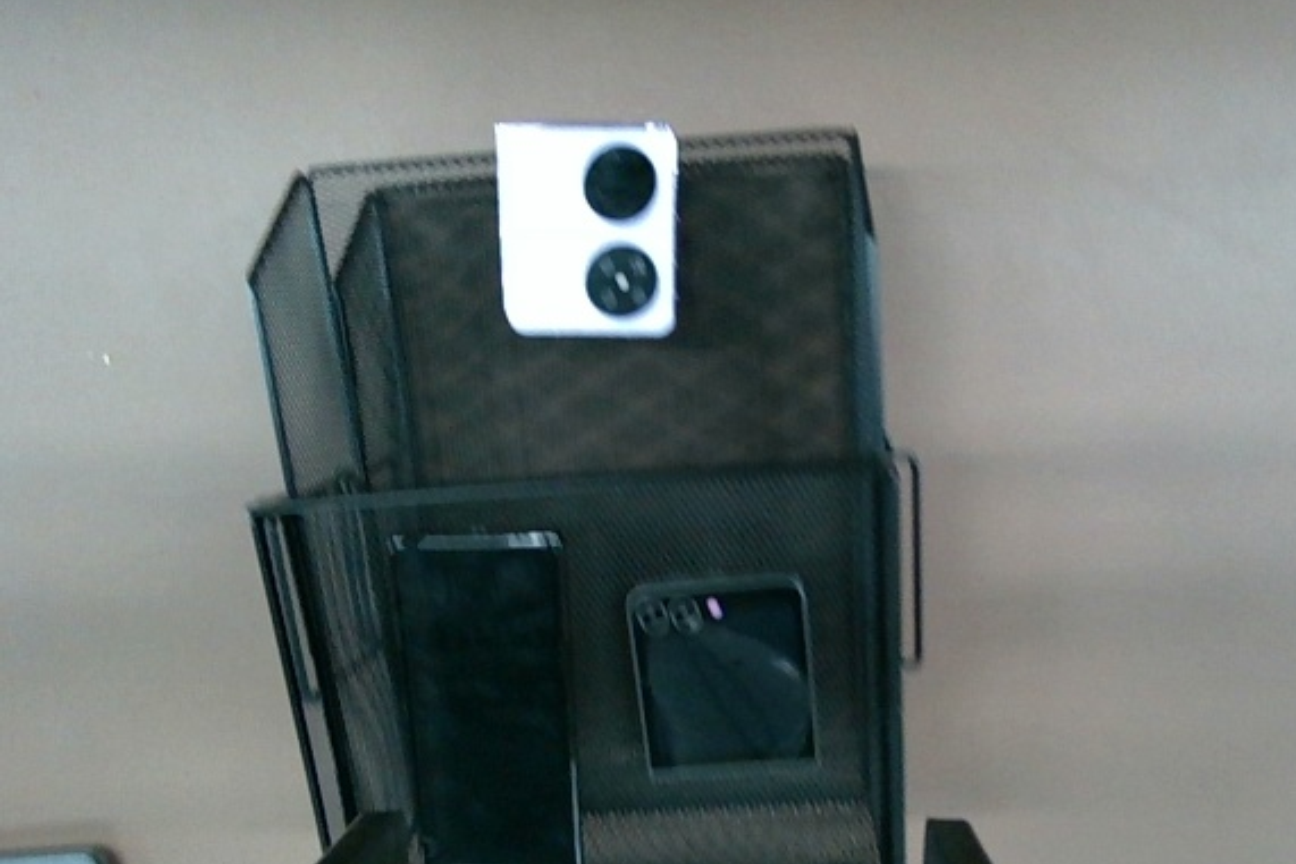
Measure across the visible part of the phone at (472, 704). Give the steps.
Real size ~ 7.7 cm
Endpoints: (407, 709), (566, 699)
Size in the image = sqrt((566 - 407)**2 + (709 - 699)**2) = 159 px
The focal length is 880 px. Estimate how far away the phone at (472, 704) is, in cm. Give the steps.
Depth = focal length * real size / size in the image = 880 * 7.7 / 159 = 42.6 cm
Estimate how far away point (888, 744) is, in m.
0.379
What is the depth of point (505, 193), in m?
0.366
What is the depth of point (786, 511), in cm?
47.9
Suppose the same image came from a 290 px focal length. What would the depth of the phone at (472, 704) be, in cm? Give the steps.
Depth = focal length * real size / size in the image = 290 * 7.7 / 159 = 14.0 cm
